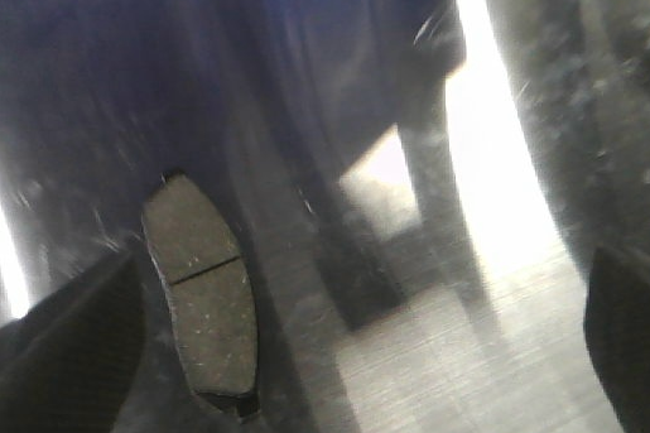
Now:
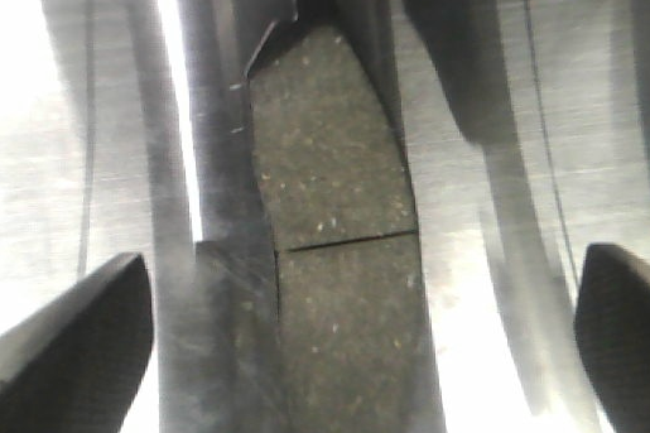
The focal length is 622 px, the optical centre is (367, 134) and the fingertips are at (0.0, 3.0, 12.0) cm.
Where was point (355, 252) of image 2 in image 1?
[211, 272]
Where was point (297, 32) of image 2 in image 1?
[164, 182]
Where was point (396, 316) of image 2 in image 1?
[240, 300]
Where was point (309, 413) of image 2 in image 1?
[201, 372]
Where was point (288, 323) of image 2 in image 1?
[180, 320]
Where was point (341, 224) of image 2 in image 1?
[201, 260]
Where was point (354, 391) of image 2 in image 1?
[225, 351]
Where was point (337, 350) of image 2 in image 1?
[211, 328]
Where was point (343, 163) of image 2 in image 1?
[196, 230]
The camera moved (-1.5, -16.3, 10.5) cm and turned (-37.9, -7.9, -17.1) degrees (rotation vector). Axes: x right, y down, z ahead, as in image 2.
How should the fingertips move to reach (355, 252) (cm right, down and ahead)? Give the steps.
In image 1: (211, 272)
Lens distortion: small
Corrected for the turn = (211, 272) rotated by (37.9, 7.9, 17.1) degrees = (321, -199)
Parallax in y = -199 - 252 = -451 px
Pixels from centre = -199 - 134 = -333 px
Depth = (focal length * move down - pixels from centre * move ahead) / parallax = (622 * (-16.3) - (-333) * 10.5) / (-451) = (-10138.6 - (-3496.5)) / (-451) = -6642.1 / (-451) = 14.7 cm
Right of the camera = (x - centre x) * depth / focal length = (355 - 367) * 14.7 / 622 = -0.3 cm
Down from the camera = (y - centre y) * depth / focal length = (252 - 134) * 14.7 / 622 = 2.8 cm
From the fingertips = (right, down, depth) - fingertips = (-0.3, 2.8, 14.7) - (0.0, 3.0, 12.0) = (-0.3, -0.2, 2.7) cm
Would the fingertips close on that exact spot? no
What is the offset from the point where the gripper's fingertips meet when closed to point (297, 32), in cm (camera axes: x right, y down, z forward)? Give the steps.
In image 1: (164, 182)
Lens distortion: small
Corrected for the turn = (164, 182) rotated by (37.9, 7.9, 17.1) degrees = (288, -331)
Parallax in y = -331 - 32 = -363 px
Pixels from centre = -331 - 134 = -465 px
Depth = (focal length * move down - pixels from centre * move ahead) / parallax = (622 * (-16.3) - (-465) * 10.5) / (-363) = (-10138.6 - (-4882.5)) / (-363) = -5256.1 / (-363) = 14.5 cm
Right of the camera = (x - centre x) * depth / focal length = (297 - 367) * 14.5 / 622 = -1.6 cm
Down from the camera = (y - centre y) * depth / focal length = (32 - 134) * 14.5 / 622 = -2.4 cm
From the fingertips = (right, down, depth) - fingertips = (-1.6, -2.4, 14.5) - (0.0, 3.0, 12.0) = (-1.6, -5.4, 2.5) cm
Would the fingertips close on that exact spot? no
